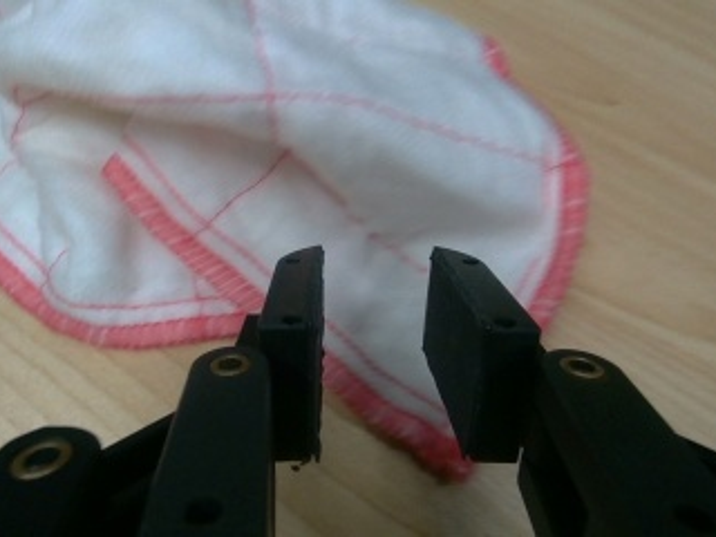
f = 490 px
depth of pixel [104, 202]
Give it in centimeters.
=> 14 cm.
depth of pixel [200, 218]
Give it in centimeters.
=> 14 cm.
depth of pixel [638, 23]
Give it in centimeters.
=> 21 cm.
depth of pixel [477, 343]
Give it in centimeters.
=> 8 cm.
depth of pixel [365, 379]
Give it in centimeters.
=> 13 cm.
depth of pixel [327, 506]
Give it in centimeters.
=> 12 cm.
